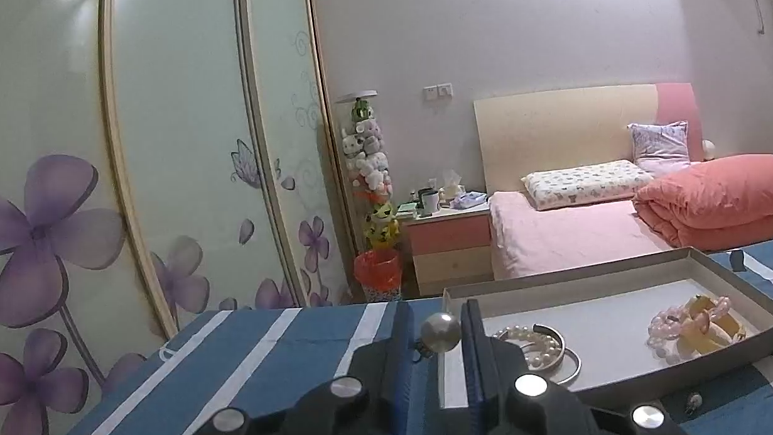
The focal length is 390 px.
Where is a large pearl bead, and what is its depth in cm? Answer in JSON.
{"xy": [441, 332], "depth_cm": 11.5}
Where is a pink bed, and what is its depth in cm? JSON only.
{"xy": [564, 236], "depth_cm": 144.7}
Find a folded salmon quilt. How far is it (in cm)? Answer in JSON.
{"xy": [728, 198], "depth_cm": 101.0}
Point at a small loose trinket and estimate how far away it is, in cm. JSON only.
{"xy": [694, 399], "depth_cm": 21.9}
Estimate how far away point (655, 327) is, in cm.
31.6
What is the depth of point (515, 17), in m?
2.054
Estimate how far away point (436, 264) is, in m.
2.075
